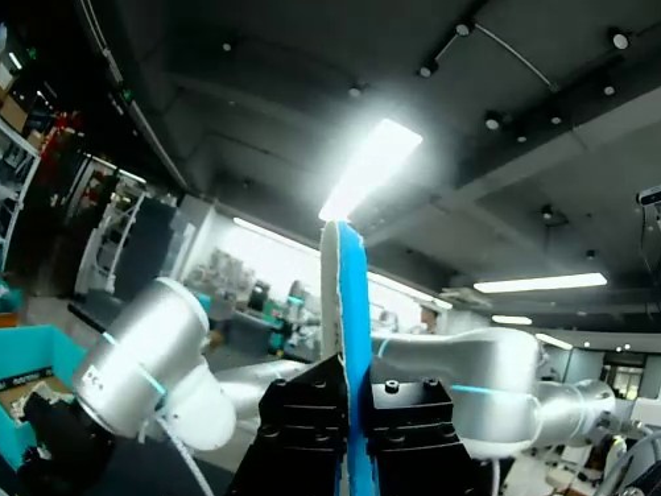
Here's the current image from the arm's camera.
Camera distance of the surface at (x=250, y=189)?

4.79 m.

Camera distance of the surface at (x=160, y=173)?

4.46 m.

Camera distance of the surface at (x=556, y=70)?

1.13 m.

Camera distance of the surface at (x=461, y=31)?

1.27 m.

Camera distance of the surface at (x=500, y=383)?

0.27 m.

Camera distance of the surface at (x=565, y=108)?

1.23 m.

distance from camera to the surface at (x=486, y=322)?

4.69 m.

